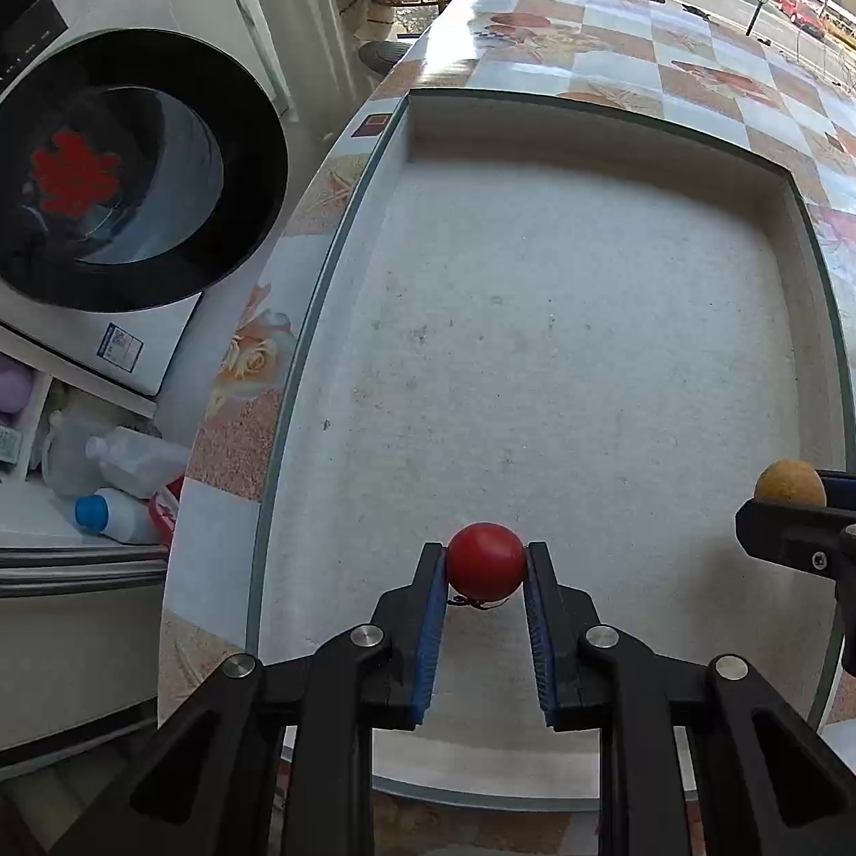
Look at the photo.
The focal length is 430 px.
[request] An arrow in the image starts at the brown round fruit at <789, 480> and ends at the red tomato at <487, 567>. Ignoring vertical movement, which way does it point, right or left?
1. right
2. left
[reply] 2. left
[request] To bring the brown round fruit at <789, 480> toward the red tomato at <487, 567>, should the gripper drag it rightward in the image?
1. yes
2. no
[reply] 2. no
